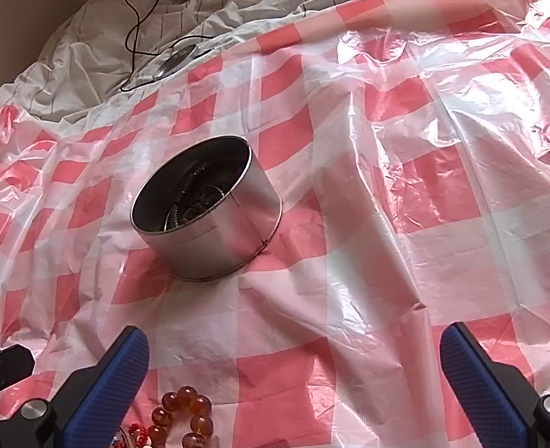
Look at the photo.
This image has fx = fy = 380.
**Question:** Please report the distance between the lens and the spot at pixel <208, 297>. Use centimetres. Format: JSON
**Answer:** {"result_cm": 22.9}

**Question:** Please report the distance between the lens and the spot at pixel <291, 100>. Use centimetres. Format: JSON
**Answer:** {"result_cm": 34.8}

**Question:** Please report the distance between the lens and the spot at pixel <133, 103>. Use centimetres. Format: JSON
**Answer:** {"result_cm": 59.7}

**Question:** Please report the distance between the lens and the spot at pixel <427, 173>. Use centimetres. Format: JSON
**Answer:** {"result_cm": 21.0}

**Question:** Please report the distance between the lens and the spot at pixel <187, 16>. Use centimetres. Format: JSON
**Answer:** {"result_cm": 75.4}

